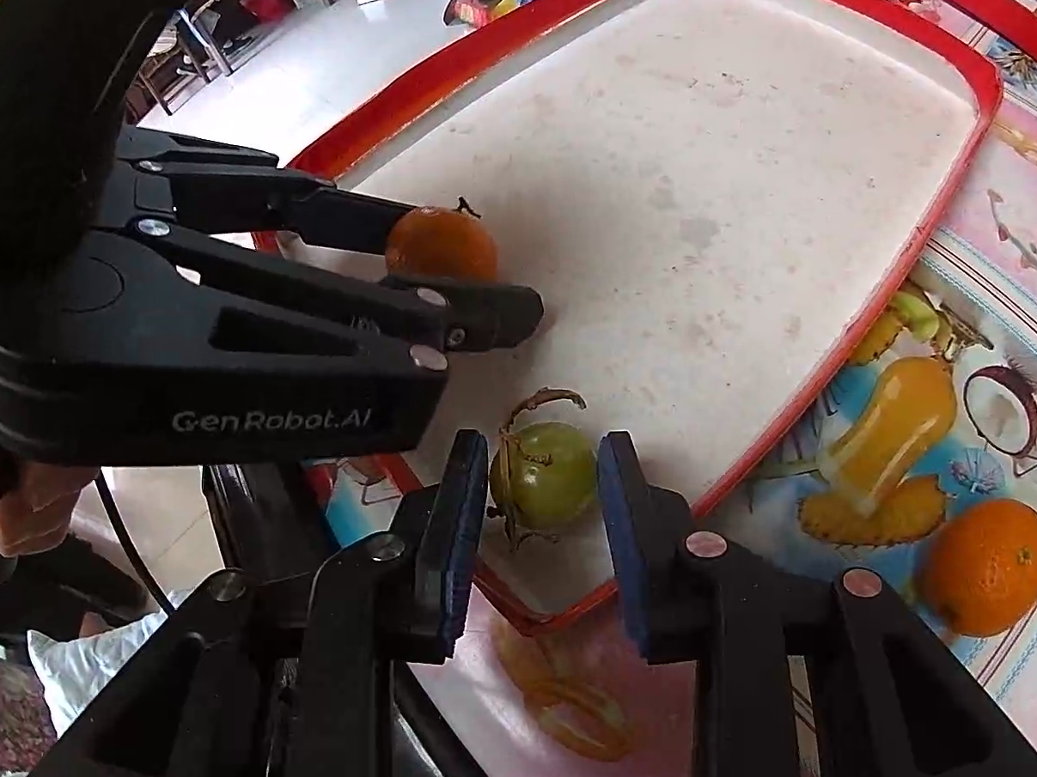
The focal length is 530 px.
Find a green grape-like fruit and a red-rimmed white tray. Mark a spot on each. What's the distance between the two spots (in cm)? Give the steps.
Green grape-like fruit: at (550, 457), depth: about 11.7 cm
Red-rimmed white tray: at (717, 147), depth: about 19.4 cm
Offset across the image: about 11.9 cm
Depth offset = 19.4 - 11.7 = 7.7 cm
Total distance = sqrt(offset across the image^2 + depth offset^2) = sqrt(11.9^2 + 7.7^2) = 14.2 cm
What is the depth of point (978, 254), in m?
0.147
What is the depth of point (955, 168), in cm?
16.0
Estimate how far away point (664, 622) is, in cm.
6.3
